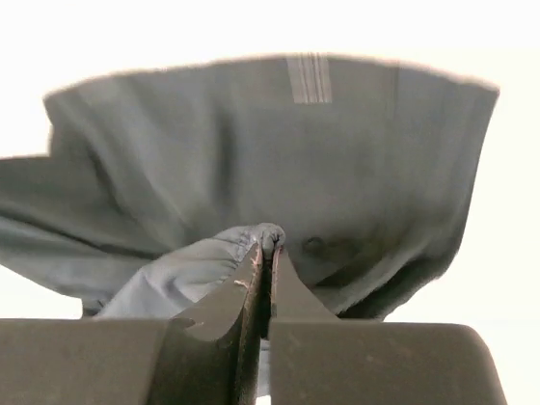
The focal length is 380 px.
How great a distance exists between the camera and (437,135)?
0.942 feet

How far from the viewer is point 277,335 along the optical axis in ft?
0.11

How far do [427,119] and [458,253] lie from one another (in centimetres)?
11.4

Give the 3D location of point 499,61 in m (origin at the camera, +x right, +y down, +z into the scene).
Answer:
(0.183, -0.112, 0.291)

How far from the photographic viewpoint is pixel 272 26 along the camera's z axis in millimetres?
366

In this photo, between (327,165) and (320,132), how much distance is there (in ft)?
0.08

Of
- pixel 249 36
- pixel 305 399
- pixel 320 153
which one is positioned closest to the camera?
pixel 305 399

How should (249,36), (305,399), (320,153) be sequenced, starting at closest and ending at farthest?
1. (305,399)
2. (320,153)
3. (249,36)

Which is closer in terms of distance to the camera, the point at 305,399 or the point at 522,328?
the point at 305,399

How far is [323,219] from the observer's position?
0.27 metres

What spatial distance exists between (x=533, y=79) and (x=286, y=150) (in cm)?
20.0

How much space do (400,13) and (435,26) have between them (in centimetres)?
3.2

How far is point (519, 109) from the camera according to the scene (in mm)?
287

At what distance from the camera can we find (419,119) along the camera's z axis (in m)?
0.29

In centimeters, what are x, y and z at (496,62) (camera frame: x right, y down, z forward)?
(18.0, -11.2, 29.2)

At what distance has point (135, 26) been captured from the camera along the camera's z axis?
1.409 ft

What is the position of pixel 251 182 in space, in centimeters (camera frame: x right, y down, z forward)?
(-1.4, -1.4, 27.9)

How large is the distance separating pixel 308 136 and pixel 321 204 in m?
0.05

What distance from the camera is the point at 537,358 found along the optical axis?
0.951 ft

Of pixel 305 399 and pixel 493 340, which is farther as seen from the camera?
pixel 493 340

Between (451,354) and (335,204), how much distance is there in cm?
24.7

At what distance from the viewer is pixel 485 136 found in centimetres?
29.3
